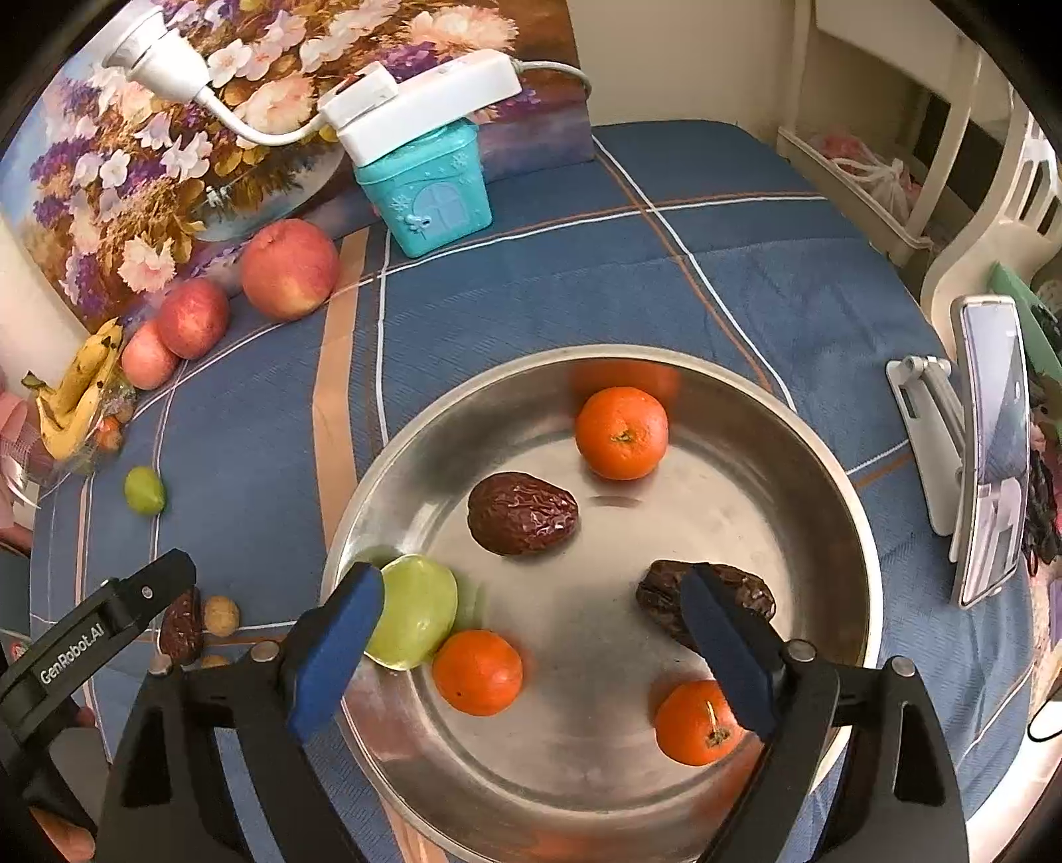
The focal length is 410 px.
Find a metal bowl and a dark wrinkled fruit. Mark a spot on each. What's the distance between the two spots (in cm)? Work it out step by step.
Metal bowl: pixel (565, 777), depth ≈ 13.7 cm
Dark wrinkled fruit: pixel (518, 514), depth ≈ 15.8 cm
Gap in the image plane ≈ 12.0 cm
Depth gap = 15.8 - 13.7 = 2.1 cm
Total distance = √(gap in the image plane² + depth gap²) = √(12.0² + 2.1²) = 12.2 cm
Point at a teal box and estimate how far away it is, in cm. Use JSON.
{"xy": [429, 190], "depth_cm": 21.8}
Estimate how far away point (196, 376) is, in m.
0.269
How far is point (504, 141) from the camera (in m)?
0.260
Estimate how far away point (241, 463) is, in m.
0.220
